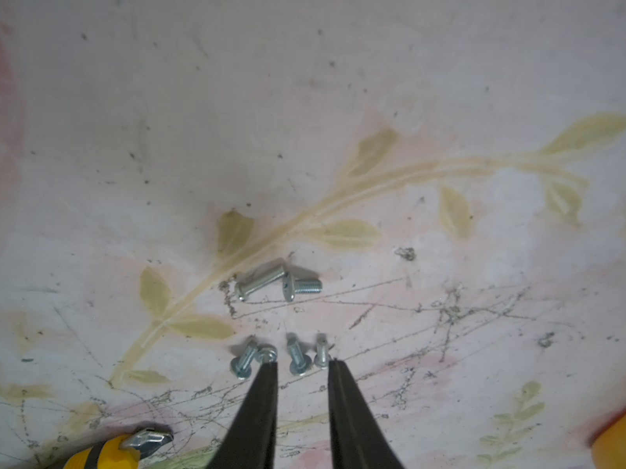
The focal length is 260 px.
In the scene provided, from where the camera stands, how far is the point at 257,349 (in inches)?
5.22

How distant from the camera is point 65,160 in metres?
0.081

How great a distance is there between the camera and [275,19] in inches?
2.70

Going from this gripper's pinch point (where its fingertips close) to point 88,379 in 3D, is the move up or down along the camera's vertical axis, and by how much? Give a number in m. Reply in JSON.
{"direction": "down", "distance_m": 0.023}

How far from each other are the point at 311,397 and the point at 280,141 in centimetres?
14.6

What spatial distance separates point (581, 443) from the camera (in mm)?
235

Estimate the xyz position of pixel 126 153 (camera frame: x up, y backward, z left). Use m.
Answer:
(0.024, -0.082, 0.059)

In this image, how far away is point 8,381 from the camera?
5.19 inches

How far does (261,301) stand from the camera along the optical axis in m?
0.119

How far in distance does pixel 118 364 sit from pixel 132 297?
0.048 m

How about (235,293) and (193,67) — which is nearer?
(193,67)

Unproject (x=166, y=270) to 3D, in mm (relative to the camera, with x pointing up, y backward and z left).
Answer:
(-14, -106, 60)

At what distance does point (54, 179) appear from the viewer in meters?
0.083

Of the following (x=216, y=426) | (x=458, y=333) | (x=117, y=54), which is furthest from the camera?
(x=216, y=426)

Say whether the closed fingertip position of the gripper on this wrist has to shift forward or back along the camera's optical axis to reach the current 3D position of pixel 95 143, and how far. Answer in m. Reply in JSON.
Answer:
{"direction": "back", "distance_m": 0.017}

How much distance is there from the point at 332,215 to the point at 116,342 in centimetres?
11.9

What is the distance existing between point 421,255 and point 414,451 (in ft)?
0.619

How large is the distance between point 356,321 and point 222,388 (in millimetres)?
87

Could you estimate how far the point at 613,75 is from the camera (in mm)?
84

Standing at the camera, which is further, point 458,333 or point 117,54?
point 458,333

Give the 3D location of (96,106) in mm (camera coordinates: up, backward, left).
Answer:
(35, -74, 63)

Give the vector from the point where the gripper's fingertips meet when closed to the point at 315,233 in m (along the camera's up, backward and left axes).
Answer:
(0.049, -0.007, -0.004)

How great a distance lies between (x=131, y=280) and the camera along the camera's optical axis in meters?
0.107

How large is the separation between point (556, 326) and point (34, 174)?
0.240m

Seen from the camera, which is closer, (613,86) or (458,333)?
(613,86)

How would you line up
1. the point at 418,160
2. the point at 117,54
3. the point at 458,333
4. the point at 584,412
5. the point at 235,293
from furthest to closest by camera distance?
1. the point at 584,412
2. the point at 458,333
3. the point at 235,293
4. the point at 418,160
5. the point at 117,54

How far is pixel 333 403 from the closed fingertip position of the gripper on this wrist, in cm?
1.9
